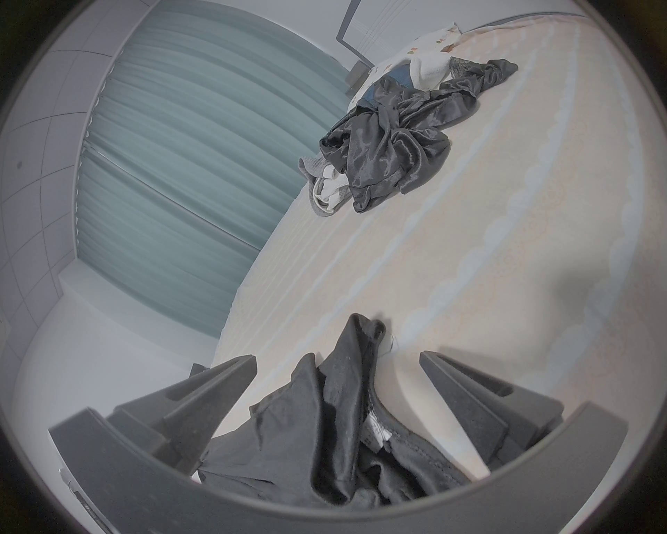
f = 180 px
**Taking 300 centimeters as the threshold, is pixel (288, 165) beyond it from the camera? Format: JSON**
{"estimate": false}

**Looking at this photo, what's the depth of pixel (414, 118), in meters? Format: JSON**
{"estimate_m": 0.192}

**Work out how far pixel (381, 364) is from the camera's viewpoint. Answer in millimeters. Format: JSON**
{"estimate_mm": 124}

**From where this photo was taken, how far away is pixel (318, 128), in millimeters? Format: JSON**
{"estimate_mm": 1200}

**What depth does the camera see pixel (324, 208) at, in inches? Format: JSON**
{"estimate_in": 14.5}

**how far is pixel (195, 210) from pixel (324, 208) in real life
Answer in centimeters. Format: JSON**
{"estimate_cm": 155.7}

